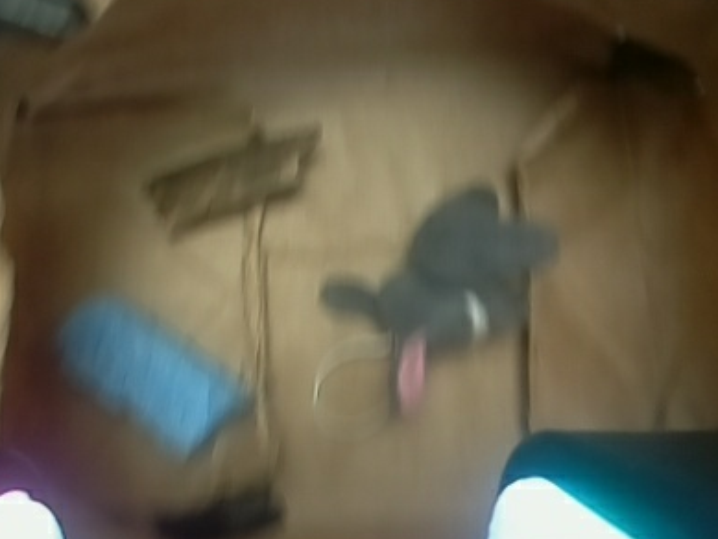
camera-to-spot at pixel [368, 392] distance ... 0.234 m
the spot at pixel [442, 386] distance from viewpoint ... 0.238 m
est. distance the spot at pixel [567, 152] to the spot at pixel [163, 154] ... 0.154 m
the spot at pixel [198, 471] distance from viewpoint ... 0.221 m
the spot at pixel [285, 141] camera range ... 0.234 m
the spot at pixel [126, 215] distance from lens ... 0.226 m
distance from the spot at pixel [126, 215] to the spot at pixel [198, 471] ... 0.102 m
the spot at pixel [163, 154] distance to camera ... 0.228 m
